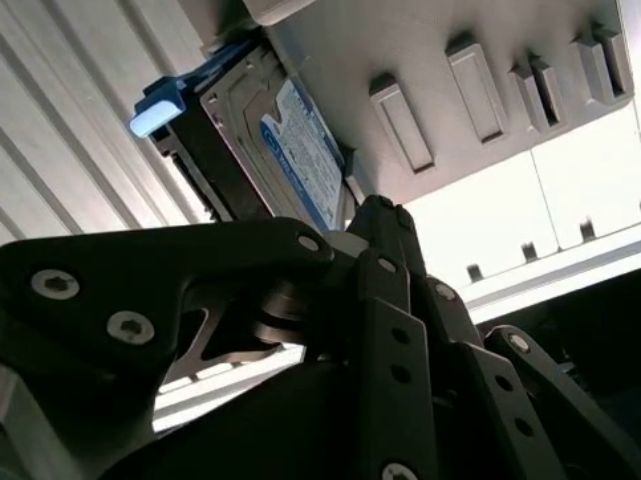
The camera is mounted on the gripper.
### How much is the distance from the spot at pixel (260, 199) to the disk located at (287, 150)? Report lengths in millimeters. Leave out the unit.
46

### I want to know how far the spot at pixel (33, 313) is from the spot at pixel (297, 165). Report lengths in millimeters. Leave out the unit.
159

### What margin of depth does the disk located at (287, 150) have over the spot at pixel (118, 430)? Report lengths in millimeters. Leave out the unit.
145

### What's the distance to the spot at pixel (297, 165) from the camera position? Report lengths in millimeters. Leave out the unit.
223

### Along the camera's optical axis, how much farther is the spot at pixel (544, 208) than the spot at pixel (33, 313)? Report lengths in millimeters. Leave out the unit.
266

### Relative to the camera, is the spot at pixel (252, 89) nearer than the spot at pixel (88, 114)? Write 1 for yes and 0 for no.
1

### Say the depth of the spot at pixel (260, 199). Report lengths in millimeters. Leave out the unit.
178

